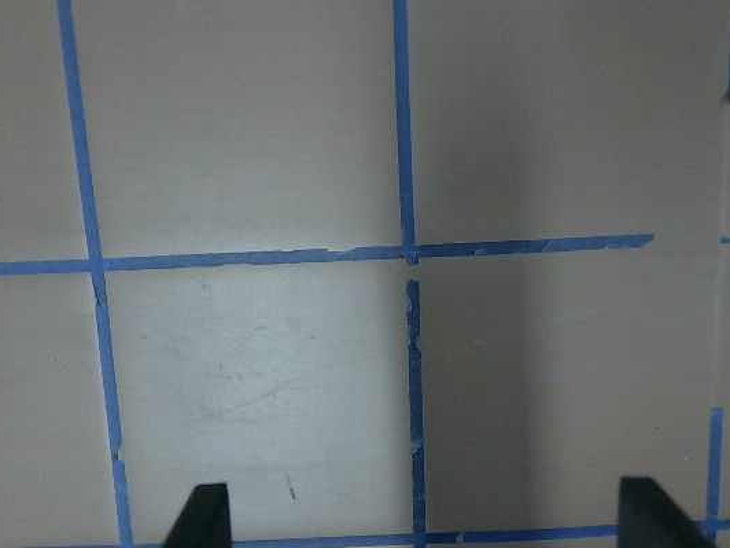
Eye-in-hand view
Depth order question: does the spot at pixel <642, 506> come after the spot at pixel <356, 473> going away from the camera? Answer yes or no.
no
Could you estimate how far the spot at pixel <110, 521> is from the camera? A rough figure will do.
around 53 cm
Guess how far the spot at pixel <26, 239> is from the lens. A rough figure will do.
around 49 cm
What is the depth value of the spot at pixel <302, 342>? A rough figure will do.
around 50 cm
